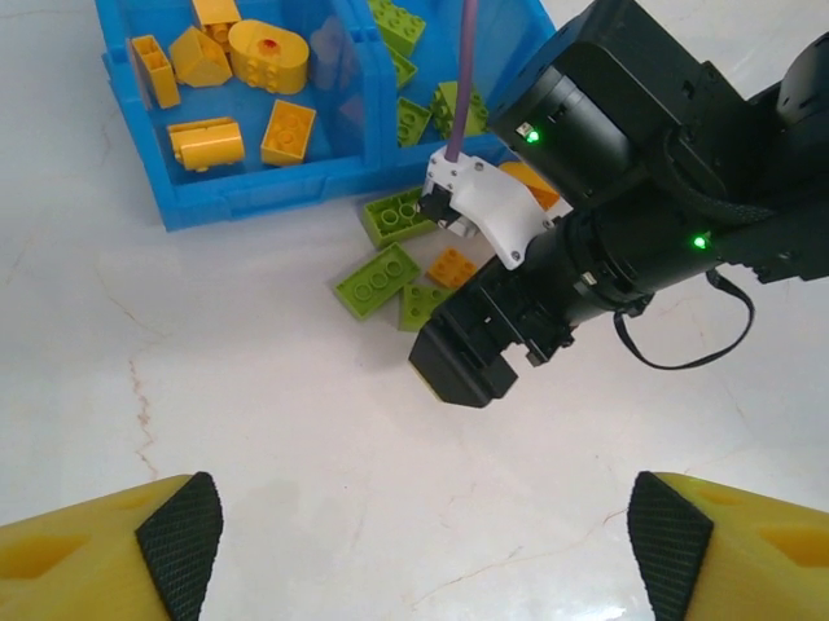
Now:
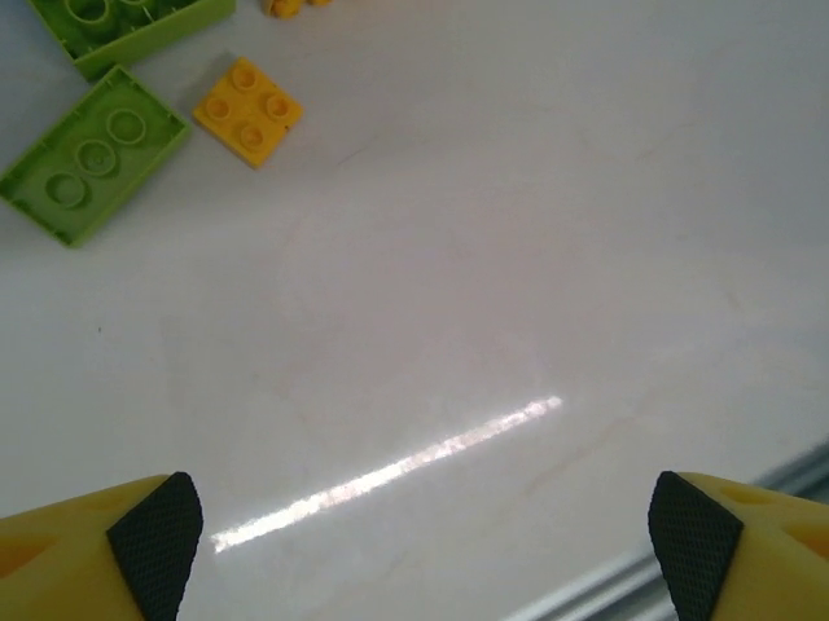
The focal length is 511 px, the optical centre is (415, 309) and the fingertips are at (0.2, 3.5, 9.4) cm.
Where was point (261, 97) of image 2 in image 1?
[461, 264]
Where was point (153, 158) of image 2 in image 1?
[402, 283]
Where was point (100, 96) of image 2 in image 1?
[385, 254]
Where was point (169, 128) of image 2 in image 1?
[411, 270]
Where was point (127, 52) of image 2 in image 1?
[400, 237]
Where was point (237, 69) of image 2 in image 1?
[449, 252]
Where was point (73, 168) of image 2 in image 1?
[368, 283]
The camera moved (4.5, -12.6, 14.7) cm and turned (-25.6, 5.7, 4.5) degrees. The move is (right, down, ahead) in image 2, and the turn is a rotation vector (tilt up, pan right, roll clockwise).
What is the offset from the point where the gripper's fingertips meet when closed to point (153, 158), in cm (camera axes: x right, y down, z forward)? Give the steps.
Same point in image 1: (402, 283)
Lens distortion: small
Without the rotation = (402, 283) rotated by (25.6, -5.7, -4.5) degrees = (332, 34)
Shift in x = 332 - 153 = 179 px
Pixels from centre = 332 - 415 = -83 px
Depth = (focal length · move right - pixels from centre · move ahead) / shift = (511 · 4.5 - (-83) · 14.7) / 179 = (2299.5 - (-1220.1)) / 179 = 3519.6 / 179 = 19.7 cm
Right of the camera = (x - centre x) · depth / focal length = (153 - 415) · 19.7 / 511 = -10.1 cm
Down from the camera = (y - centre y) · depth / focal length = (158 - 309) · 19.7 / 511 = -5.8 cm
From the fingertips = (right, down, depth) - fingertips = (-10.1, -5.8, 19.7) - (0.2, 3.5, 9.4) = (-10.3, -9.3, 10.3) cm
Would closing now pinch that exact spot? no
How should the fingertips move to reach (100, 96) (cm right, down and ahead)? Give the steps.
Same point in image 1: (385, 254)
Lens distortion: small
Without the rotation = (385, 254) rotated by (25.6, -5.7, -4.5) degrees = (308, -4)
Shift in x = 308 - 100 = 208 px
Pixels from centre = 308 - 415 = -107 px
Depth = (focal length · move right - pixels from centre · move ahead) / shift = (511 · 4.5 - (-107) · 14.7) / 208 = (2299.5 - (-1572.9)) / 208 = 3872.4 / 208 = 18.6 cm
Right of the camera ≈ -11.6 cm
Down from the camera ≈ -7.9 cm
From the fingertips = (right, down, depth) - fingertips = (-11.6, -7.9, 18.6) - (0.2, 3.5, 9.4) = (-11.8, -11.4, 9.2) cm
Would closing now pinch that exact spot? no
